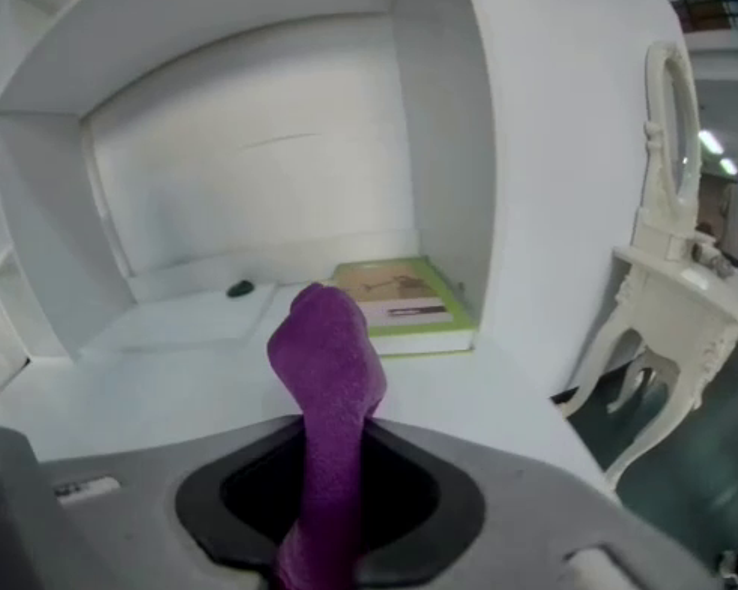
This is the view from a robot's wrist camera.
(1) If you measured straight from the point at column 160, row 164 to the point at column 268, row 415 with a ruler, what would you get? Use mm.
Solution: About 515 millimetres.
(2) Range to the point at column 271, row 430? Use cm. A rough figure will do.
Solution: It's 8 centimetres away.
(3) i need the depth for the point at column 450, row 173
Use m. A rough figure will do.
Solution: 0.27 metres or so.
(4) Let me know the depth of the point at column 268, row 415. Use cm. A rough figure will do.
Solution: I'd say 17 centimetres.
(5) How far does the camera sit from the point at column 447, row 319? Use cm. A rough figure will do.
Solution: Roughly 24 centimetres from the viewpoint.
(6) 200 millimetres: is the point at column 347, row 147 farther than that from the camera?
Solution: yes
